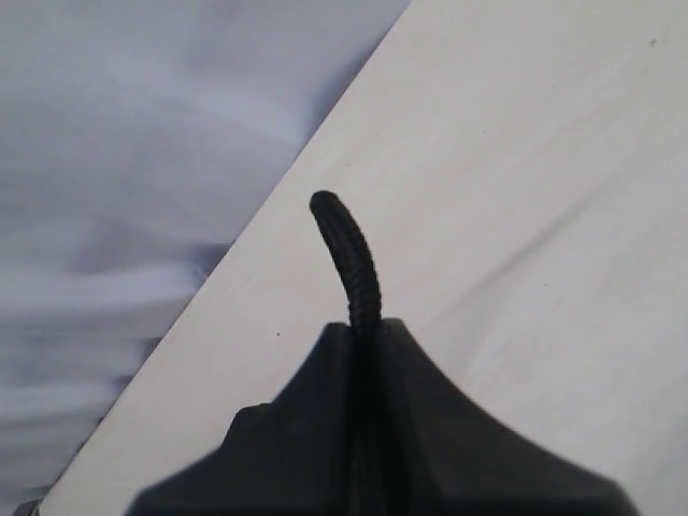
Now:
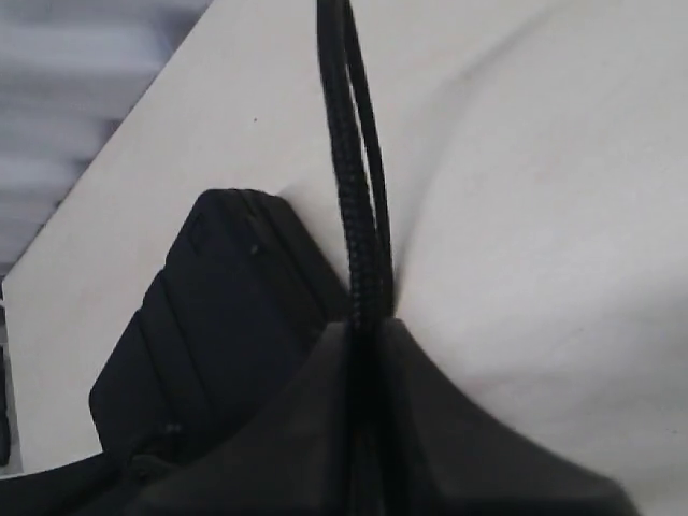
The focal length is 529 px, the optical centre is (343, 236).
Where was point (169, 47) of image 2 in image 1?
[203, 274]
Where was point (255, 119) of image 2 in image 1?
[277, 332]
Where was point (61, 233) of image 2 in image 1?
[101, 450]
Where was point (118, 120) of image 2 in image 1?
[157, 339]
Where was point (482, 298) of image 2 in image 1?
hidden
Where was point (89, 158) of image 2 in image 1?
[129, 376]
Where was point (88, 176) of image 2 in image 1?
[128, 392]
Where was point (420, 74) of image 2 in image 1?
[408, 291]
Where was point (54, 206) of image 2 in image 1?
[95, 424]
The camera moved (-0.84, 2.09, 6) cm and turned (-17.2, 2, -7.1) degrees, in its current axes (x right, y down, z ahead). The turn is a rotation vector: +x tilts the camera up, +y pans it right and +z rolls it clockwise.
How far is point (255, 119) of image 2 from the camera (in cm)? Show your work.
Same point in image 1: (277, 332)
Lens distortion: small
Corrected for the turn = (277, 332) rotated by (17.2, -2, 7.1) degrees = (257, 162)
Shift in y = 162 - 119 = 43 px
Pixels from centre = 162 - 236 = -74 px
Depth = (focal length * move down - pixels from centre * move ahead) / shift = (529 * 2.09 - (-74) * 6) / 43 = (1105.61 - (-444)) / 43 = 1549.61 / 43 = 36.0 cm
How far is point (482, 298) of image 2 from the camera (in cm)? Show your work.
Same point in image 1: hidden, so can't triangulate
Depth ~ 24.4 cm
